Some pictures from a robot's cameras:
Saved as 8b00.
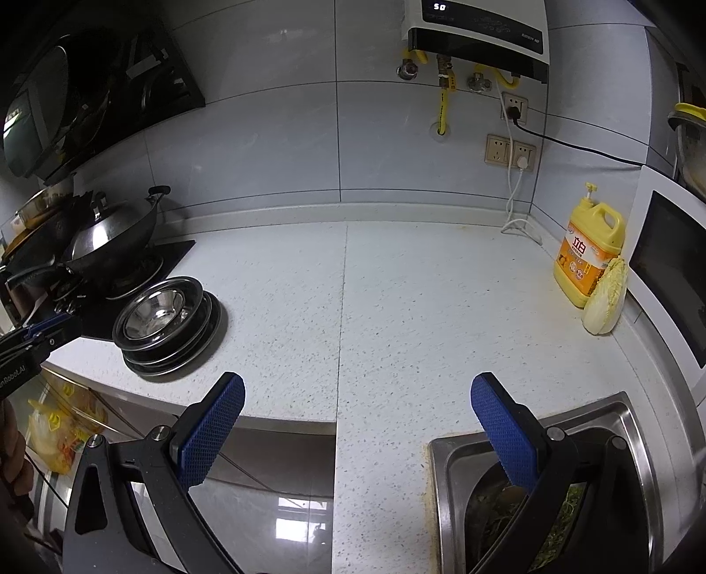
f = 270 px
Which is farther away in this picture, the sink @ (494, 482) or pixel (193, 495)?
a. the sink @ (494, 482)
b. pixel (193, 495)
b
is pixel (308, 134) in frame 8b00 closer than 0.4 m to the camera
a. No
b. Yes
a
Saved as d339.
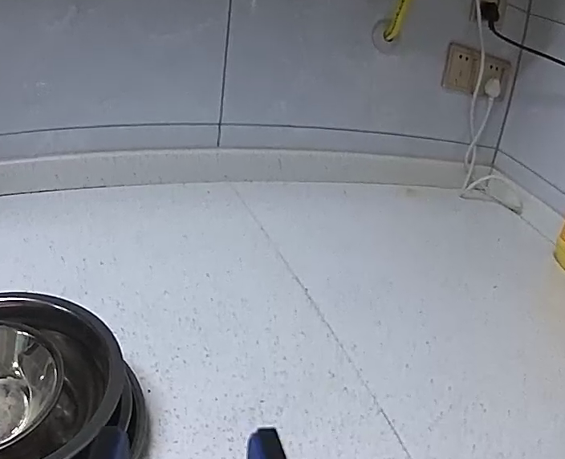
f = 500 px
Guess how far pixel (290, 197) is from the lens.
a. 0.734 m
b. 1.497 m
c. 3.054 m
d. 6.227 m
a
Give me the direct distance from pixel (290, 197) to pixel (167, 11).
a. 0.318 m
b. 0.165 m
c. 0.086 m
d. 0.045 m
a
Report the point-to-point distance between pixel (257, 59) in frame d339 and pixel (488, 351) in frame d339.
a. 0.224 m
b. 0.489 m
b
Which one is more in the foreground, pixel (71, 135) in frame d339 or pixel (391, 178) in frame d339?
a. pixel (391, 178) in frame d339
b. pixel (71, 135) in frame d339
b
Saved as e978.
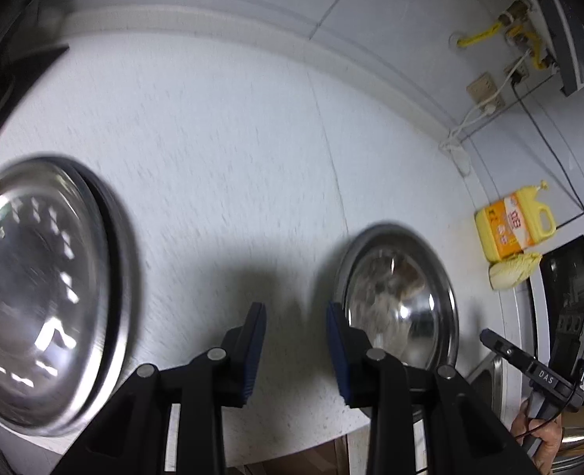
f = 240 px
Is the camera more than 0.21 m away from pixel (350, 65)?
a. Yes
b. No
a
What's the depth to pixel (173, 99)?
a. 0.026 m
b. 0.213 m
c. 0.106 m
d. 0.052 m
b
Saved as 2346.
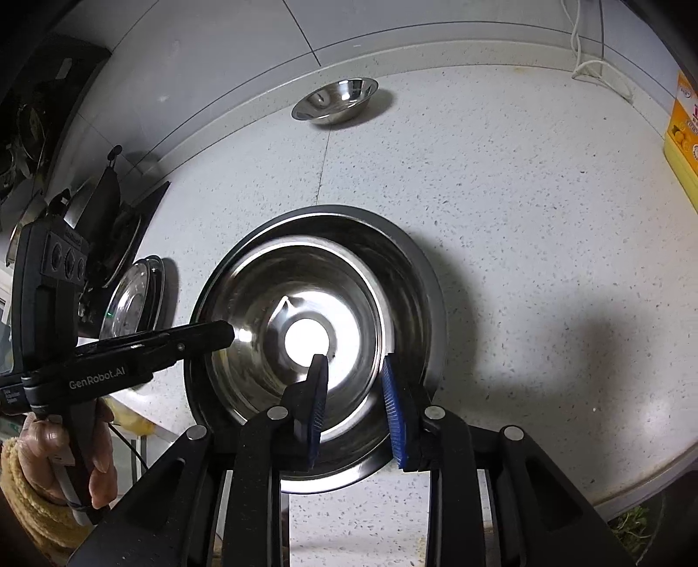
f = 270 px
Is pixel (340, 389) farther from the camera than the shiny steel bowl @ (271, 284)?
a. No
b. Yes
a
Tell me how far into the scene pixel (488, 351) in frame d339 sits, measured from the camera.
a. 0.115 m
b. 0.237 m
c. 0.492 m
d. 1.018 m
c
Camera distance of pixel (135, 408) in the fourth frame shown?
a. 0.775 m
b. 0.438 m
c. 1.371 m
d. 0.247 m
d
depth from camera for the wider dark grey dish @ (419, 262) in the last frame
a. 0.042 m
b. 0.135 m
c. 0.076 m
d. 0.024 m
b
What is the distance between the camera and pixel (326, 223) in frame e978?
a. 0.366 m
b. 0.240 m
b
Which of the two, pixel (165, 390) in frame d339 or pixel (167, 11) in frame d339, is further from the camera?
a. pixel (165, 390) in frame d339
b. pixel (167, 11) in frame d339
b
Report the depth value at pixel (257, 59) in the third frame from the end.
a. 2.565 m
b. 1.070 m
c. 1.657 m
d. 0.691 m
d
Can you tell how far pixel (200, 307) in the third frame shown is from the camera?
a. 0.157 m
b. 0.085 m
a
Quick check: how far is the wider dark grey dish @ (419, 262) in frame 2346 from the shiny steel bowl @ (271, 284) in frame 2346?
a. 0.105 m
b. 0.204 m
a
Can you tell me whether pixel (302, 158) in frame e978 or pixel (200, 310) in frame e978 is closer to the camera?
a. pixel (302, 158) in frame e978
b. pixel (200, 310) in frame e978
b
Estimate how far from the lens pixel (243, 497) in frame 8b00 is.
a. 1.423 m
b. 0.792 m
b
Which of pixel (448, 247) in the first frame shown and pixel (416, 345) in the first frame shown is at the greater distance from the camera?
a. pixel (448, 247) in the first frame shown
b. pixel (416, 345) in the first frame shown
a
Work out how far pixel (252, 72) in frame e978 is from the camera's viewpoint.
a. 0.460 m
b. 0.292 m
b
